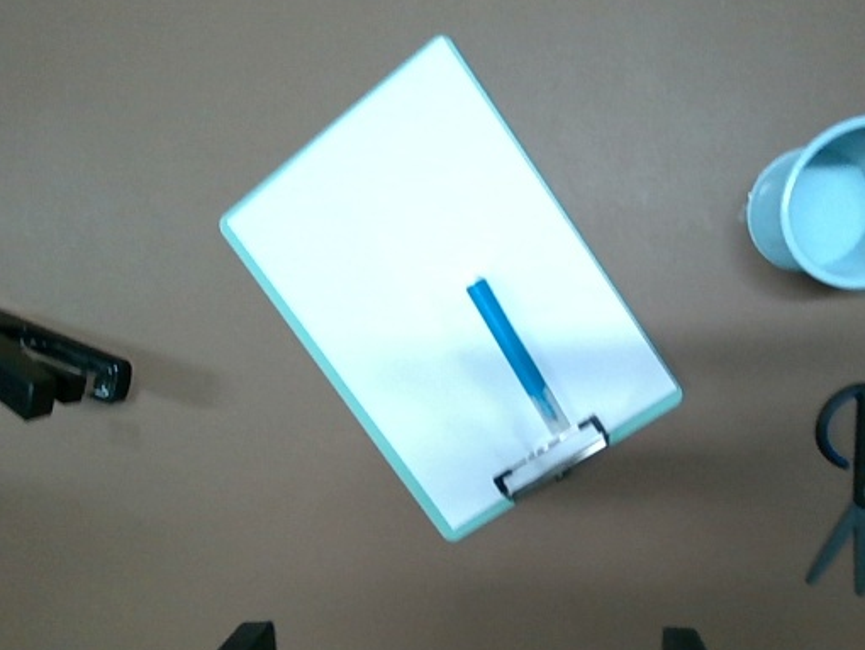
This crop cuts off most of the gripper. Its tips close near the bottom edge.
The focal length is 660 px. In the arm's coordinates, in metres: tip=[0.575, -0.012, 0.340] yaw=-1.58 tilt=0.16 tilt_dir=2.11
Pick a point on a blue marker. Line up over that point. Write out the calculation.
Blue marker: pixel (531, 377)
Where the gripper would land: (559, 395)
Offset right in the image ≈ -0.019 m
Offset up in the image ≈ 0.016 m
Image right, in the arm's axes = (cos(yaw), sin(yaw)) = (cos(-1.58), sin(-1.58)) = (-0.009, -1.000)
Image up, in the arm's axes = (-sin(yaw), cos(yaw)) = (1.000, -0.009)
Move = offset right × image right + offset up × image up = -0.019 × (-0.009, -1.000) + 0.016 × (1.000, -0.009) = (0.016, 0.019) m
Target = tip + move = (0.575, -0.012) + (0.016, 0.019) = (0.591, 0.007) m
Length of the move = √(0.016² + 0.019²) = 0.025 m
Already lined up (within 0.02 m)? 0.025 ≥ 0.02, so no
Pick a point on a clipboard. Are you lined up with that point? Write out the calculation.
Clipboard: pixel (414, 199)
Where the gripper would land: (559, 395)
Offset right in the image ≈ -0.104 m
Offset up in the image ≈ 0.145 m
Image right, in the arm's axes = (cos(yaw), sin(yaw)) = (cos(-1.58), sin(-1.58)) = (-0.009, -1.000)
Image up, in the arm's axes = (-sin(yaw), cos(yaw)) = (1.000, -0.009)
Move = offset right × image right + offset up × image up = -0.104 × (-0.009, -1.000) + 0.145 × (1.000, -0.009) = (0.146, 0.103) m
Target = tip + move = (0.575, -0.012) + (0.146, 0.103) = (0.721, 0.091) m
Length of the move = √(0.146² + 0.103²) = 0.179 m
Lined up (within 0.02 m)? 0.179 ≥ 0.02, so no
